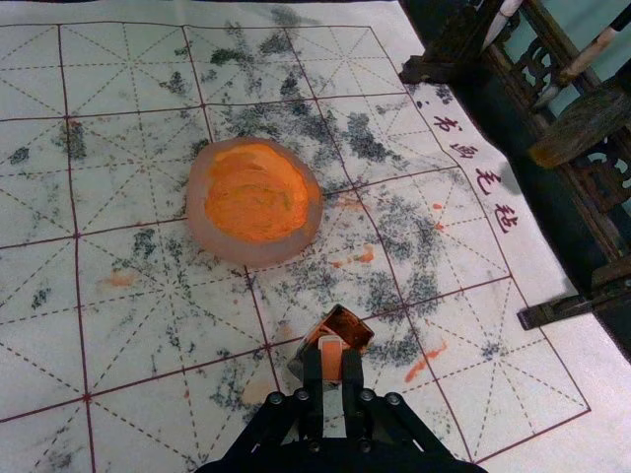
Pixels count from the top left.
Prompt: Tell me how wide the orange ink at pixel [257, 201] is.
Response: 6.8 cm

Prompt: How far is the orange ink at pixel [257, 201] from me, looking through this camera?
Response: 26.7 cm

